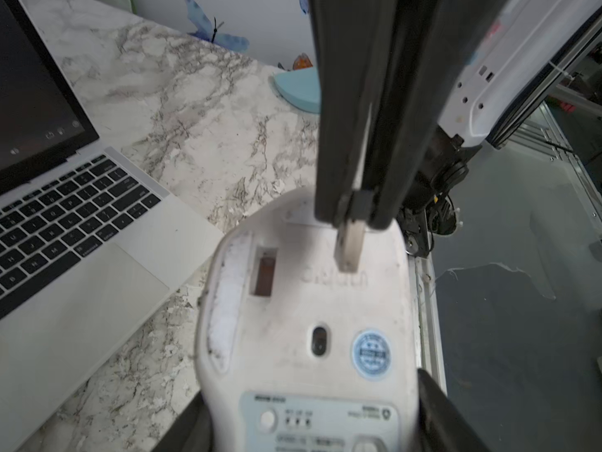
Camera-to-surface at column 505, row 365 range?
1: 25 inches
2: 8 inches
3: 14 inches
3
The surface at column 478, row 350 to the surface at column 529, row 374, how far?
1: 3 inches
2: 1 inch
1
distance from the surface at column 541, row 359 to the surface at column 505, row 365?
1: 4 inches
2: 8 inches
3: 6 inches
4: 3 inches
4
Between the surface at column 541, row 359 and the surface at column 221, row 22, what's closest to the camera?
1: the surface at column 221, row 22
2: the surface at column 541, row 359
2
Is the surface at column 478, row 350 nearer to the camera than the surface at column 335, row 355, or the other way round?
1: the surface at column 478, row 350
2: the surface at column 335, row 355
2
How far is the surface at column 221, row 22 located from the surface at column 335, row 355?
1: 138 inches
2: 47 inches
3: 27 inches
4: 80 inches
3
